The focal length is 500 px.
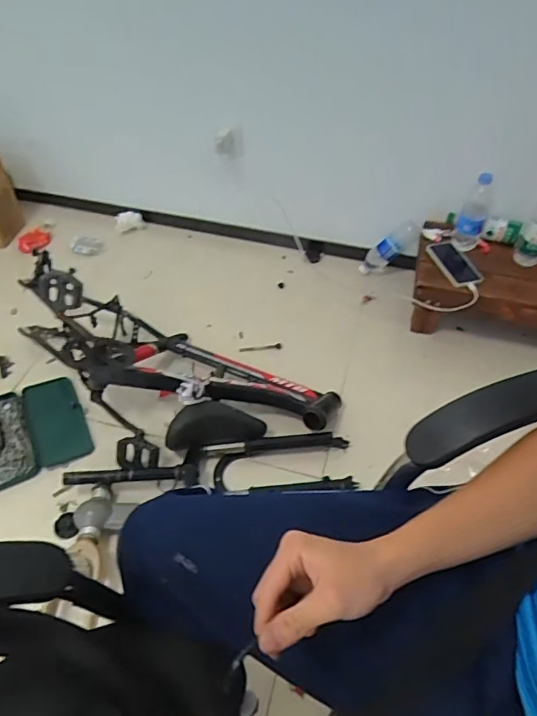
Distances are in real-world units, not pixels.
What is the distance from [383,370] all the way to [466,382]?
21.4cm

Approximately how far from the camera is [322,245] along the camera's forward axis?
1599 mm

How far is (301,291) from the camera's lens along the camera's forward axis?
59.38 inches

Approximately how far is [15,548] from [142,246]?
1.41 metres

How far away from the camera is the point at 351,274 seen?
5.063 feet

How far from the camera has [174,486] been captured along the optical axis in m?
1.07

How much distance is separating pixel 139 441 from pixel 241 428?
0.23 m

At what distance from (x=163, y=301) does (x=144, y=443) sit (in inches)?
23.58

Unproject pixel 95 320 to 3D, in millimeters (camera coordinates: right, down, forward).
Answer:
(-424, -92, 1214)

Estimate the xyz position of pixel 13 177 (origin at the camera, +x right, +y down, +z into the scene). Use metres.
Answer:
(-0.816, -0.577, 1.582)

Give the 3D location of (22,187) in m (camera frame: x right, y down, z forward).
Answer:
(-0.813, -0.562, 1.634)

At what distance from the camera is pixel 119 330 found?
131.1 centimetres

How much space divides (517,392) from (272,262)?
123.1cm

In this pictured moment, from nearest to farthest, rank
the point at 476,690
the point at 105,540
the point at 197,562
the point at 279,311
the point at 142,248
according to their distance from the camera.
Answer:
1. the point at 476,690
2. the point at 197,562
3. the point at 105,540
4. the point at 279,311
5. the point at 142,248

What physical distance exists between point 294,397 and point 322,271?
1.831ft

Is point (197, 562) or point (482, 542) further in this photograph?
point (197, 562)

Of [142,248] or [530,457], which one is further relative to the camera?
[142,248]

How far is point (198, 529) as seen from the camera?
0.48 meters

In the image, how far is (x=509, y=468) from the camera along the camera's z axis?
16.74 inches

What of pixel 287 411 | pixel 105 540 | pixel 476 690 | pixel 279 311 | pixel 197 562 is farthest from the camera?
pixel 279 311

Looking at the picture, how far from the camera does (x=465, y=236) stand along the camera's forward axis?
1.34 meters

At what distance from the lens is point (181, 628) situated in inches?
17.77

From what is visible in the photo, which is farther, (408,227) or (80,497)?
(408,227)
